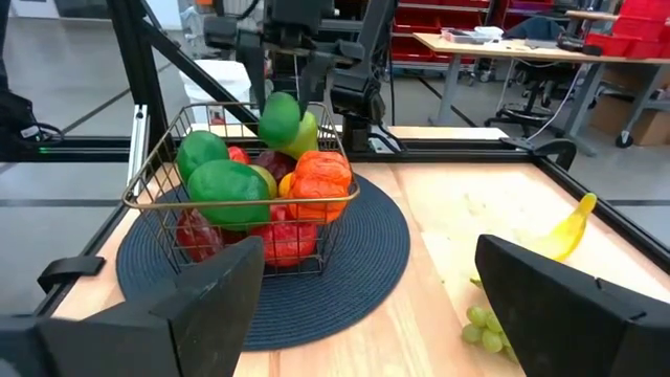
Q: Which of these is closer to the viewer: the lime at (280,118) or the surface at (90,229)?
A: The lime at (280,118)
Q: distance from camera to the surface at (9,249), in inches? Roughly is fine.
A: 60 inches
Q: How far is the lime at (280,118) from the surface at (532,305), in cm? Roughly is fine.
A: 35 centimetres
